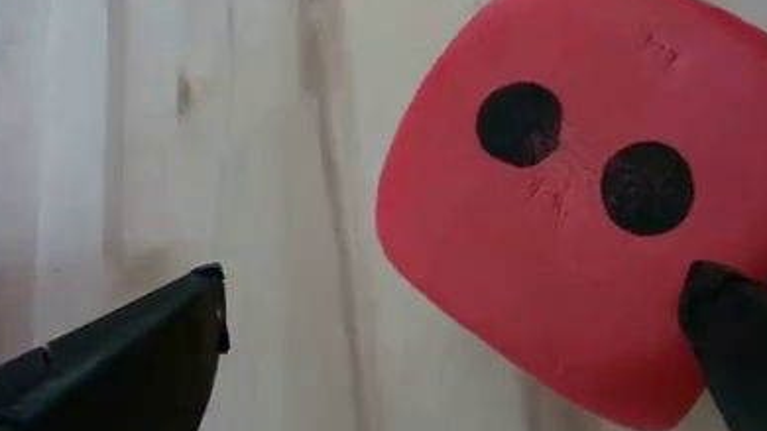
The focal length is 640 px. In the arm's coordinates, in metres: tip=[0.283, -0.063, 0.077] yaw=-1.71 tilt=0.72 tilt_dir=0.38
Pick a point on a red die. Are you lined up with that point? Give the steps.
Red die: pixel (624, 144)
Going straight down, the gripper lands at: (484, 296)
Gap right in the image ~ 0.028 m
Gap up in the image ~ 0.026 m
Image right, in the arm's axes = (cos(yaw), sin(yaw)) = (cos(-1.71), sin(-1.71)) = (-0.139, -0.990)
Image up, in the arm's axes = (-sin(yaw), cos(yaw)) = (0.990, -0.139)
Move = gap right * image right + gap up * image up = 0.028 * (-0.139, -0.990) + 0.026 * (0.990, -0.139) = (0.022, -0.031) m
Target = tip + move = (0.283, -0.063) + (0.022, -0.031) = (0.305, -0.094) m
Distance to move = sqrt(0.022**2 + (-0.031)**2) = 0.038 m
Lined up (within 0.02 m)? 0.038 >= 0.02, so no
